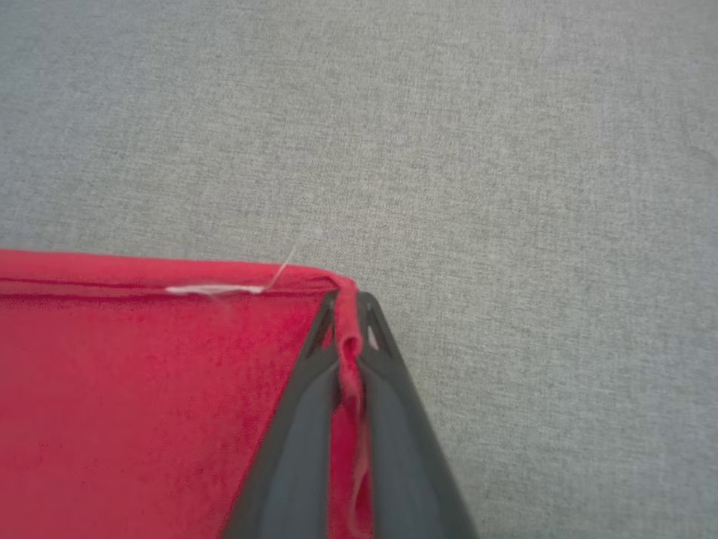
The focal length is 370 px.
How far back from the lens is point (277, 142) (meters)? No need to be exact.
Close to 0.17 meters.
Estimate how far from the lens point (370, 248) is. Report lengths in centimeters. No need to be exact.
I'd estimate 15 centimeters.
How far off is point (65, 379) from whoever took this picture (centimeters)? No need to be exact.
The depth is 13 centimeters.
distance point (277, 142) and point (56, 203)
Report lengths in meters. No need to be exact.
I'd say 0.11 meters.
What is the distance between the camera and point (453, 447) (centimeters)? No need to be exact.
Roughly 13 centimeters.
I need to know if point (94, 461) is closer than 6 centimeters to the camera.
no
